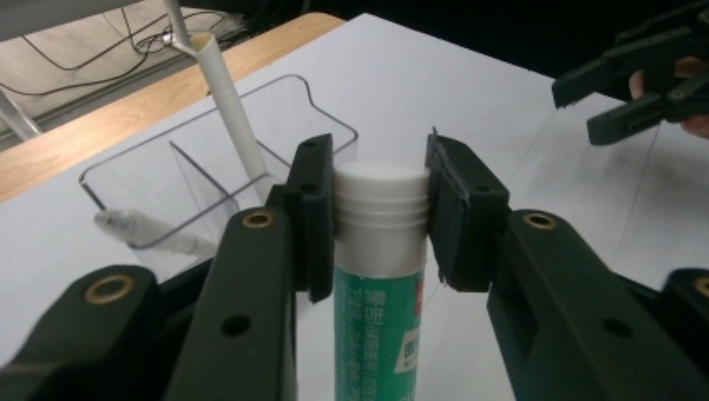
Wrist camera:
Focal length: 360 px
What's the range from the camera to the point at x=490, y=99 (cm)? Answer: 39.5
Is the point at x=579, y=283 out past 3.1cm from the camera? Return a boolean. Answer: true
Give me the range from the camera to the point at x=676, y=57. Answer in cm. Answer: 25.4
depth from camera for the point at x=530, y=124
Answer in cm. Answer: 36.9
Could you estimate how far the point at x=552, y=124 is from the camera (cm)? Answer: 37.0
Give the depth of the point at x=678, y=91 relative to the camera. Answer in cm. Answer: 21.8
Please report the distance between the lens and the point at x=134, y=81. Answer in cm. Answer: 149.8
